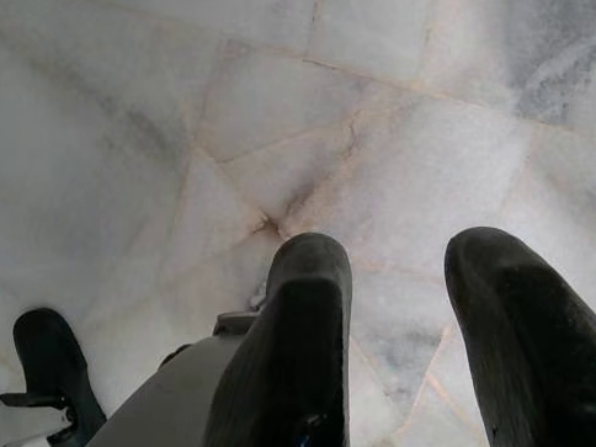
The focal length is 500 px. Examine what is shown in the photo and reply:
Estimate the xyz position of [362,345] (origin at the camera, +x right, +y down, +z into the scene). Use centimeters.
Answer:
(8.7, 16.3, 65.5)

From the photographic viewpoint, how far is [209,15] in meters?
0.668

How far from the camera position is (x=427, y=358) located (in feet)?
2.135

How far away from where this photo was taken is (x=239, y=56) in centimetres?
66.5

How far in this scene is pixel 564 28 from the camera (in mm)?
629

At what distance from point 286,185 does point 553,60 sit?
0.389 metres

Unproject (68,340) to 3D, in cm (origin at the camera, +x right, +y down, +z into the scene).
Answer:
(-30.3, 15.6, 67.4)

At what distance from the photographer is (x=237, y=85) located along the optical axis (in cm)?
66.5

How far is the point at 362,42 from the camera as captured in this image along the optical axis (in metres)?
0.649

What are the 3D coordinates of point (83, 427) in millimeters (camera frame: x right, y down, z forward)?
(-278, 265, 655)

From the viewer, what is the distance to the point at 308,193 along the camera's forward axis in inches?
25.85

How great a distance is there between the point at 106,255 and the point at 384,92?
42.9 cm

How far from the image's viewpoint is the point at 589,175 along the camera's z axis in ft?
2.078

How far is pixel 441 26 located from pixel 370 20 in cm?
9.5

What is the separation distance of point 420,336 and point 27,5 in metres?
0.688

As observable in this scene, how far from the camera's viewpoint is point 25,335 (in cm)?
66.8

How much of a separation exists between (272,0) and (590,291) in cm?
57.8

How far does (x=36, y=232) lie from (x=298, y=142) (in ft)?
1.223
